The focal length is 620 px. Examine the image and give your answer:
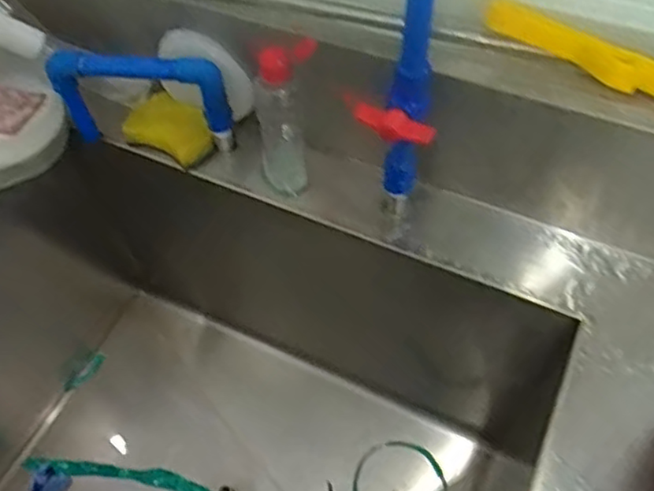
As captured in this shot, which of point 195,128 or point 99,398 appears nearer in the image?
point 195,128

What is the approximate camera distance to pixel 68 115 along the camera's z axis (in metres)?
0.653

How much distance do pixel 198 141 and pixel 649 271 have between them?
18.36 inches

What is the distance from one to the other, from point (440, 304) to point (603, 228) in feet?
1.664

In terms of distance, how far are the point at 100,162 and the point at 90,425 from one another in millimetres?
400

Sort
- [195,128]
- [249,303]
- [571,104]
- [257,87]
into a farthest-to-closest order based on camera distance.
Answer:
[249,303]
[195,128]
[257,87]
[571,104]

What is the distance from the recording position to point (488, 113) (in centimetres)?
53.6

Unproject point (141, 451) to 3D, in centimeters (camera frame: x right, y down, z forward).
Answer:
(-28.6, 31.7, 93.8)

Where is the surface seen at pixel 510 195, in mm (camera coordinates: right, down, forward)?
(177, -49, 604)

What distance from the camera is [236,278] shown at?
3.645ft

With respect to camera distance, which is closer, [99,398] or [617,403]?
[617,403]

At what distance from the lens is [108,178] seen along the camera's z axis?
0.881 metres

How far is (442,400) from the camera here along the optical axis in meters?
1.071

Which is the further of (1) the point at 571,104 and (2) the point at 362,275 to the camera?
(2) the point at 362,275

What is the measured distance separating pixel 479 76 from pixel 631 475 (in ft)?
1.125

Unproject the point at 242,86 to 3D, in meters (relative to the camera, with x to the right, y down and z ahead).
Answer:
(-0.089, -0.168, 0.650)

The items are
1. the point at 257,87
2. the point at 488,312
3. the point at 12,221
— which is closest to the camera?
the point at 257,87

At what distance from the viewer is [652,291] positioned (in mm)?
585

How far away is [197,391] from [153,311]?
150 millimetres

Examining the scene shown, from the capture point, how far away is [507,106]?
0.524 m

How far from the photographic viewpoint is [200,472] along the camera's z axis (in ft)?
3.082

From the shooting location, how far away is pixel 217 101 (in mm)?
624

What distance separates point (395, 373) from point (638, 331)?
1.889ft
